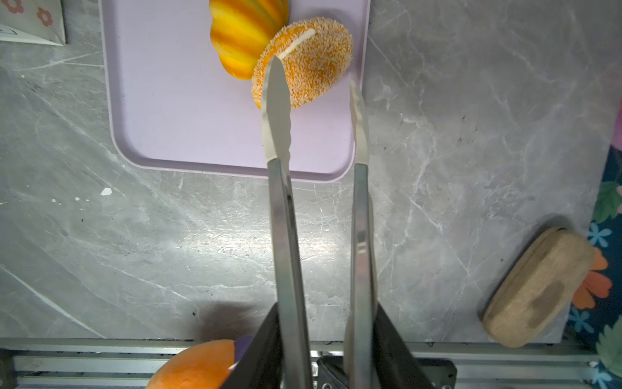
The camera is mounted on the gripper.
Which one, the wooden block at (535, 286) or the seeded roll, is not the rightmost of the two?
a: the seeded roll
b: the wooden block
a
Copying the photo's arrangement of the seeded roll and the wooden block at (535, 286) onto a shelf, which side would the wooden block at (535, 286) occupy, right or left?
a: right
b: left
a
